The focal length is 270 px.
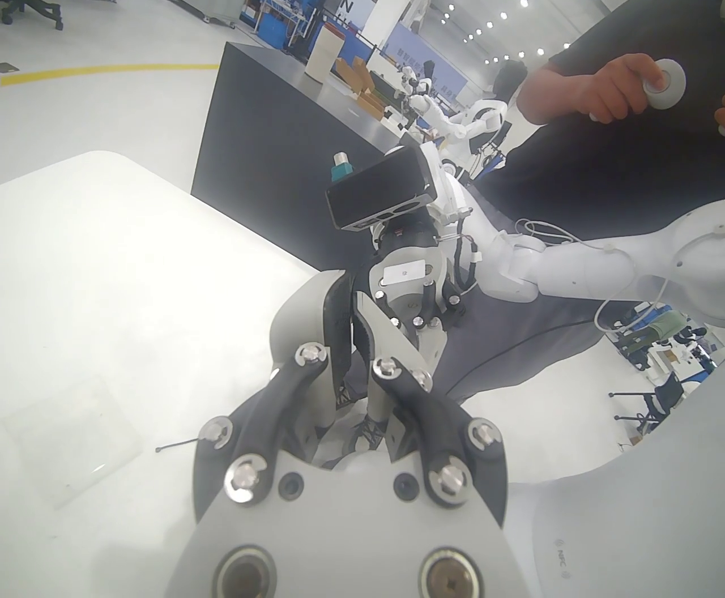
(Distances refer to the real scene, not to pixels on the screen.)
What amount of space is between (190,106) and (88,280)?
249.1cm

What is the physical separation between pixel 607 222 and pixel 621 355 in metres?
6.063

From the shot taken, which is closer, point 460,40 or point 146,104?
point 146,104

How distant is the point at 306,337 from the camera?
0.361 feet

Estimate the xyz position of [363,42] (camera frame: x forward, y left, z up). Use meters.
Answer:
(4.649, -0.192, 4.626)

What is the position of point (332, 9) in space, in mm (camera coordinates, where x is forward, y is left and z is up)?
(4421, 361, 5066)

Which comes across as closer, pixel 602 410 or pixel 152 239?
pixel 152 239

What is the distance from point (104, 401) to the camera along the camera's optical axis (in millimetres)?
302

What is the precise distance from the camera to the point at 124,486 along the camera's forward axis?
268 millimetres

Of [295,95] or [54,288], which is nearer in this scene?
[54,288]

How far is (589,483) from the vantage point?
30.4cm

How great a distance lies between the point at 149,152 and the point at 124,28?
2.185 meters

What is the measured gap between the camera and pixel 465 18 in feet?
15.929

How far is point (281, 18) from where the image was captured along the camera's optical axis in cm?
414.7

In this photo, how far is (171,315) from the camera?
16.08 inches

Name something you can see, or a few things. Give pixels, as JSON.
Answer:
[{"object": "flat clear sheet", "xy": [67, 436]}]

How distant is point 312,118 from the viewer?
2.237 ft

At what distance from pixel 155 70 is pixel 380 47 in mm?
4608
